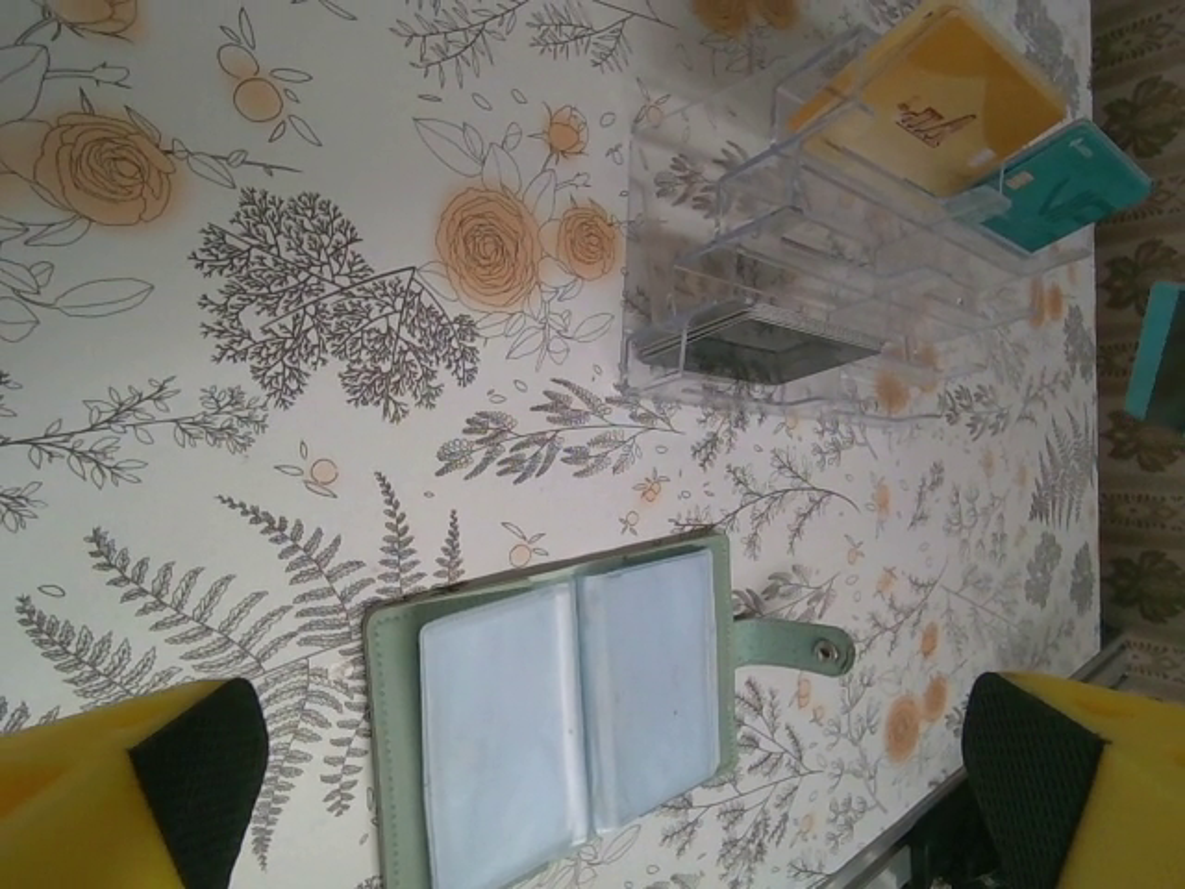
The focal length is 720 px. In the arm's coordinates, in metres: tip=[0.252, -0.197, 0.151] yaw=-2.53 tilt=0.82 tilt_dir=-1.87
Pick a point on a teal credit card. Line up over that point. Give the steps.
Teal credit card: at (1076, 176)
Where the gripper would land: (287, 579)
Gap right in the picture ~ 0.268 m
Gap up in the picture ~ 0.142 m
Picture right, in the arm's axes = (cos(yaw), sin(yaw)) = (cos(-2.53), sin(-2.53)) = (-0.819, -0.574)
Picture up, in the arm's axes = (-sin(yaw), cos(yaw)) = (0.574, -0.819)
Move = gap right * picture right + gap up * picture up = 0.268 * (-0.819, -0.574) + 0.142 * (0.574, -0.819) = (-0.138, -0.270) m
New position = tip + move = (0.252, -0.197) + (-0.138, -0.270) = (0.114, -0.467) m
Length of the move = sqrt((-0.138)**2 + (-0.270)**2) = 0.303 m
Lined up to begin with (within 0.02 m)? 0.303 >= 0.02, so no
